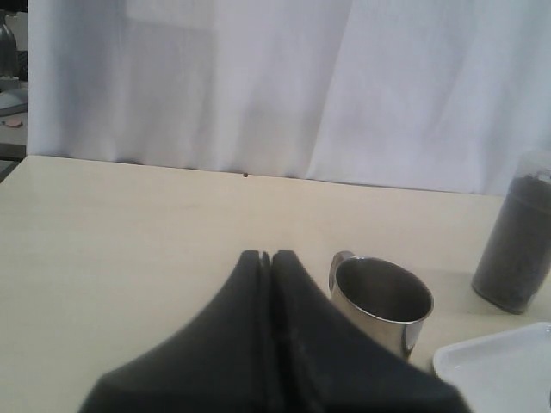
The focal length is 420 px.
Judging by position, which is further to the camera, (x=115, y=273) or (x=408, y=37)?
(x=408, y=37)

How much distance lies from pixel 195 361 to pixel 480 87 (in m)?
0.737

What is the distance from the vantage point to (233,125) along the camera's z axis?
0.666m

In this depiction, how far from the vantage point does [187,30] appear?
59.3 centimetres

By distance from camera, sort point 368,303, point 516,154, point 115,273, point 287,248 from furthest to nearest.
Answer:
point 516,154 → point 287,248 → point 115,273 → point 368,303

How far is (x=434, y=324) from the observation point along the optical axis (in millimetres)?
440

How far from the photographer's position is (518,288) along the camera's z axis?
0.466 m

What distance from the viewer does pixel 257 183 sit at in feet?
2.269

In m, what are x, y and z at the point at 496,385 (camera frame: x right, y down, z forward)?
(0.196, 0.174, 0.377)

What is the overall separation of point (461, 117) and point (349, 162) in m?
0.197

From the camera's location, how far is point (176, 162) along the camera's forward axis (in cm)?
68.5

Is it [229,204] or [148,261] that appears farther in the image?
[229,204]

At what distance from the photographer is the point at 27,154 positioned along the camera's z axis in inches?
25.78

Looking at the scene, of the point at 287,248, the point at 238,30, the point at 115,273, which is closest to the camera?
the point at 115,273

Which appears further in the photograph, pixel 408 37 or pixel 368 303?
pixel 408 37

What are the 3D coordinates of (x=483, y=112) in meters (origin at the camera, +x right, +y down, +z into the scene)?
(0.348, -0.125, 0.709)

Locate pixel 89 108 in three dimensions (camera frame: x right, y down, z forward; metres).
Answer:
(-0.271, -0.116, 0.629)

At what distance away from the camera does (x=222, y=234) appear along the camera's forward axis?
1.758 feet

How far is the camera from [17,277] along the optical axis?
1.359 feet

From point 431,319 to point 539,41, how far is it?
1.610 ft

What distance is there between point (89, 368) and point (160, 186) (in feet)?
1.083

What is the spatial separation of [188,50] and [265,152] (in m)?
0.197

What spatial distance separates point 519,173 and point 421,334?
196 mm
